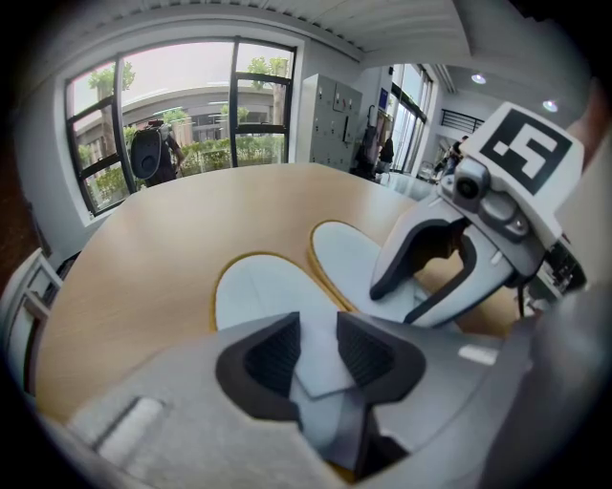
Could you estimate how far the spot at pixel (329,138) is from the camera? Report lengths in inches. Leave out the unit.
69.0
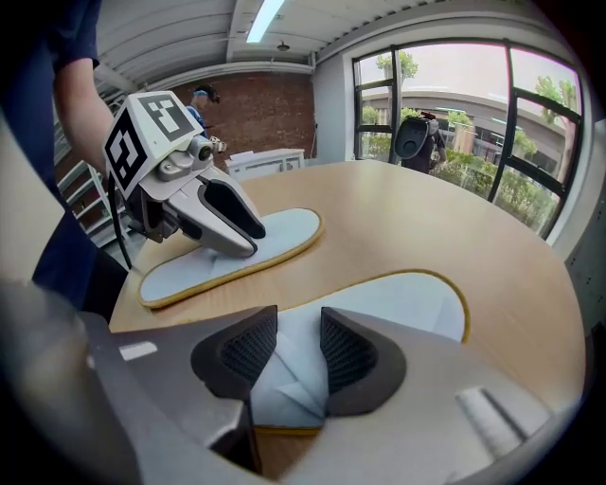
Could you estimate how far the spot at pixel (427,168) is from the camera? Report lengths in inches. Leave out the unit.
42.9
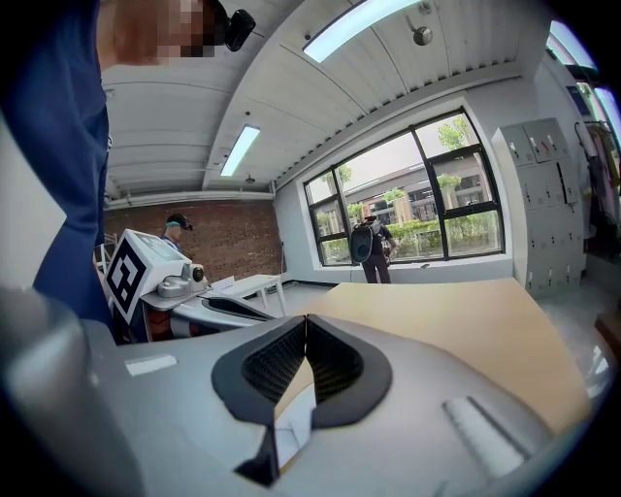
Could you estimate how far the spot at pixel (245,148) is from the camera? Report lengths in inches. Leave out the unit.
61.7
